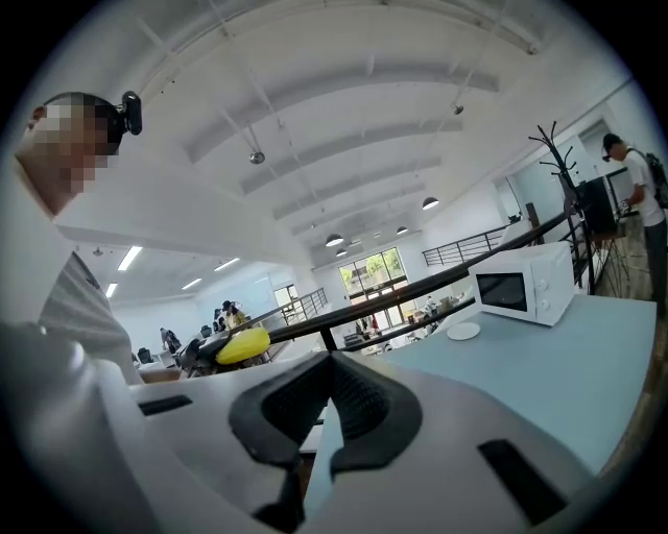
* **measured depth of point (350, 227):** 21.8 feet
* **camera-to-point (305, 148) distance:** 8.5 feet
* **point (366, 220) depth estimate:** 21.4 feet
* **point (359, 131) depth value:** 8.3 feet
* **sensor-to-point (247, 307) distance:** 17.1 feet
* **viewer distance to point (353, 166):** 11.7 feet
